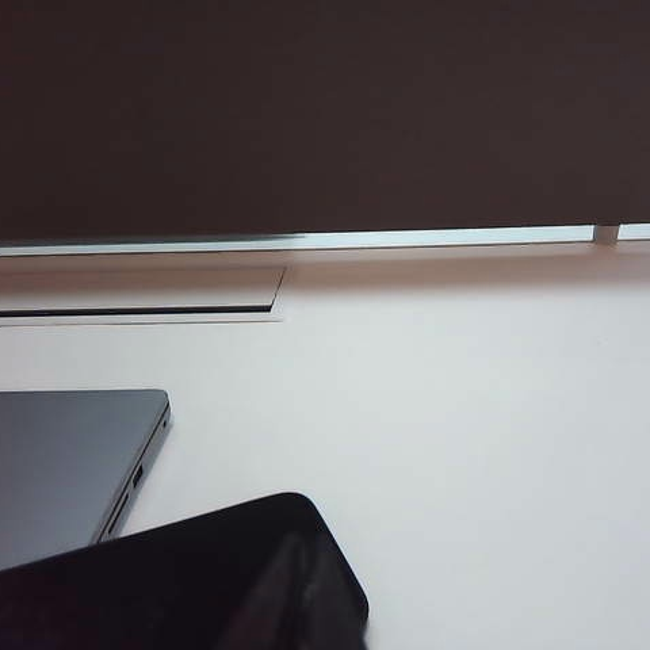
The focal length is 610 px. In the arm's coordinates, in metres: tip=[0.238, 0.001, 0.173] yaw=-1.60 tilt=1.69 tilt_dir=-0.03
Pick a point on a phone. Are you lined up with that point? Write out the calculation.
Phone: at (130, 584)
Going straight down, the gripper lands: below the image
Gap right in the image ≈ -0.093 m
Gap up in the image ≈ 0.113 m
Image right, in the arm's axes = (cos(yaw), sin(yaw)) = (cos(-1.60), sin(-1.60)) = (-0.029, -1.000)
Image up, in the arm's axes = (-sin(yaw), cos(yaw)) = (1.000, -0.029)
Move = gap right × image right + gap up × image up = -0.093 × (-0.029, -1.000) + 0.113 × (1.000, -0.029) = (0.116, 0.090) m
Goal = tip + move = (0.238, 0.001) + (0.116, 0.090) = (0.354, 0.091) m
Length of the move = √(0.116² + 0.090²) = 0.147 m
Lined up (within 0.02 m)? 0.147 ≥ 0.02, so no
